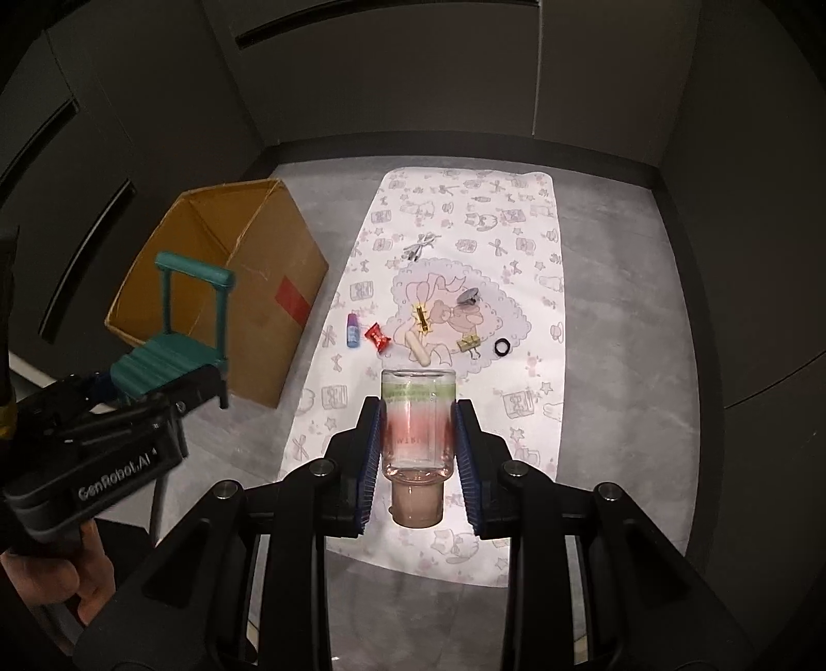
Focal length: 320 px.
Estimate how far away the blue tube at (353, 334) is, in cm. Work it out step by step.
Real size ≈ 5.8 cm
Endpoints: (353, 313), (353, 348)
Size in the image = 348 − 313 = 35 px
Distance = focal length × real size ÷ size in the image = 320 × 5.8 ÷ 35 = 53.0 cm
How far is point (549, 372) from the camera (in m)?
0.44
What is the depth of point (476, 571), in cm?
32.2
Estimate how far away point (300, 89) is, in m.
0.53
